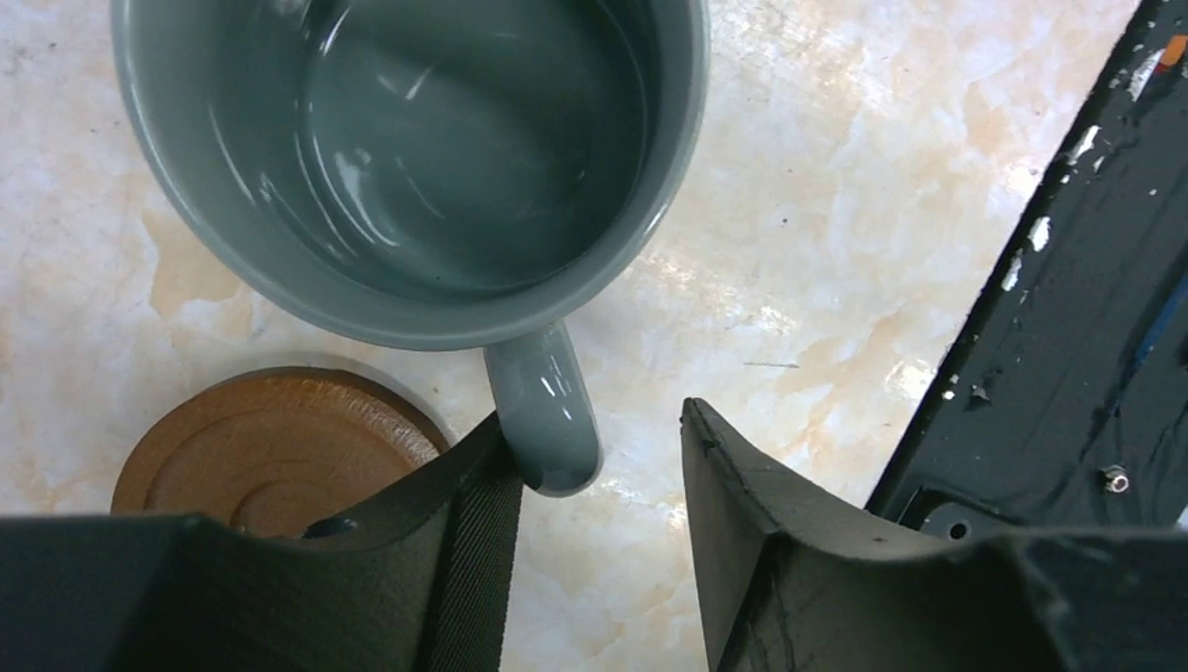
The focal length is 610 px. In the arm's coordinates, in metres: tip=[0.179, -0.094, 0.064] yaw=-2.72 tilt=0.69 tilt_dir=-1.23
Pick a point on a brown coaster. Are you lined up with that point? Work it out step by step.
Brown coaster: at (290, 441)
Where the gripper would land if lowered straight down: (604, 414)
Gap right in the image ~ -0.094 m
Gap up in the image ~ -0.020 m
Image right, in the arm's axes = (cos(yaw), sin(yaw)) = (cos(-2.72), sin(-2.72)) = (-0.912, -0.409)
Image up, in the arm's axes = (-sin(yaw), cos(yaw)) = (0.409, -0.912)
Move = gap right * image right + gap up * image up = -0.094 * (-0.912, -0.409) + (-0.020) * (0.409, -0.912) = (0.078, 0.057) m
Goal = tip + move = (0.179, -0.094) + (0.078, 0.057) = (0.257, -0.037) m
Length of the move = sqrt(0.078**2 + 0.057**2) = 0.097 m
Lined up (within 0.02 m)? 0.097 >= 0.02, so no
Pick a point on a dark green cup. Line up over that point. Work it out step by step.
Dark green cup: at (418, 153)
Where the gripper would land if lowered straight down: (604, 414)
Gap right in the image ~ -0.049 m
Gap up in the image ~ 0.066 m
Image right, in the arm's axes = (cos(yaw), sin(yaw)) = (cos(-2.72), sin(-2.72)) = (-0.912, -0.409)
Image up, in the arm's axes = (-sin(yaw), cos(yaw)) = (0.409, -0.912)
Move = gap right * image right + gap up * image up = -0.049 * (-0.912, -0.409) + 0.066 * (0.409, -0.912) = (0.072, -0.040) m
Goal = tip + move = (0.179, -0.094) + (0.072, -0.040) = (0.251, -0.134) m
Length of the move = sqrt(0.072**2 + (-0.040)**2) = 0.082 m
Lined up before the move (within 0.02 m)? 0.082 >= 0.02, so no
